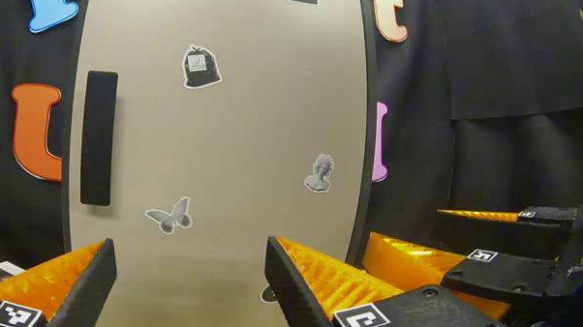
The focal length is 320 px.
Work out how far the point at (12, 133) is from the camera's viewpoint. Give it in meters. Format: JSON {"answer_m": 0.543}
What's the camera depth reading for the point at (16, 309) (meters)? Format: JSON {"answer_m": 0.056}
How far is the point at (408, 155) away from the point at (46, 52) (meters)? Format: JSON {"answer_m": 1.156}
Which is farther out, the point at (159, 294) or the point at (394, 15)? Format: JSON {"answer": "point at (394, 15)"}
which one closer to camera, the point at (46, 52) or the point at (218, 86)? Format: JSON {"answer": "point at (218, 86)"}
What's the 3D distance the point at (394, 15) to the point at (218, 86) (meters)? Format: JSON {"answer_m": 0.970}
Compute the depth of the point at (408, 155) in camera coordinates. Give it in meters. Format: JSON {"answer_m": 1.015}
